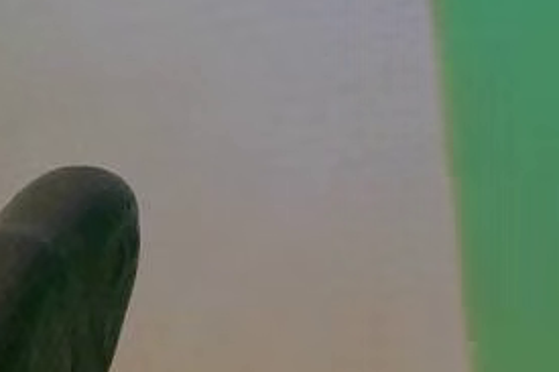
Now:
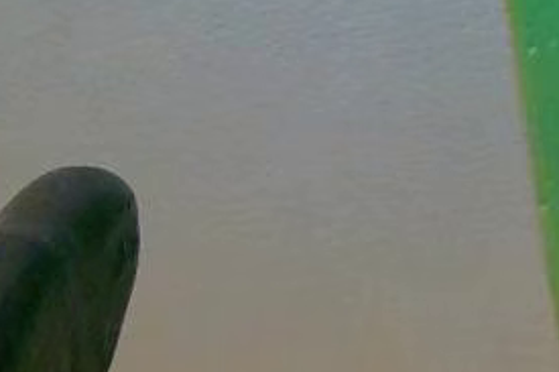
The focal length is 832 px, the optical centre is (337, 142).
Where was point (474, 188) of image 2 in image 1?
[419, 293]
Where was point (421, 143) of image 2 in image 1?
[372, 248]
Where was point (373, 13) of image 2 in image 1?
[334, 128]
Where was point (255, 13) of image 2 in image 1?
[226, 119]
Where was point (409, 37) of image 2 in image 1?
[366, 152]
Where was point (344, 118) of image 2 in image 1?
[302, 221]
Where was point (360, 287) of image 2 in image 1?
out of view
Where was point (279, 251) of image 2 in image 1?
[232, 340]
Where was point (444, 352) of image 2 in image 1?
out of view
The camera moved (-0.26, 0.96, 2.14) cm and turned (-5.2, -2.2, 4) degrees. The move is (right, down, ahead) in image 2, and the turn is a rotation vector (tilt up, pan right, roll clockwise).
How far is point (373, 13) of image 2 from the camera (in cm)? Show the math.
Same point in image 1: (334, 128)
Lens distortion: small
Without the rotation = (334, 128) rotated by (5.2, 2.2, -4) degrees = (362, 51)
Shift in y = 51 − 13 = 38 px
Pixels from centre = 51 − 142 = -91 px
Depth = (focal length × move down − pixels from centre × move ahead) / shift = (832 × 0.96 − (-91) × 2.14) / 38 = (798.72 − (-194.74)) / 38 = 993.46 / 38 = 26.1 cm
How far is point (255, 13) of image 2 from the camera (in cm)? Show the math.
Same point in image 1: (226, 119)
Lens distortion: small
Without the rotation = (226, 119) rotated by (5.2, 2.2, -4) degrees = (254, 50)
Shift in y = 50 − 13 = 37 px
Pixels from centre = 50 − 142 = -92 px
Depth = (focal length × move down − pixels from centre × move ahead) / shift = (832 × 0.96 − (-92) × 2.14) / 37 = (798.72 − (-196.88)) / 37 = 995.6 / 37 = 26.9 cm
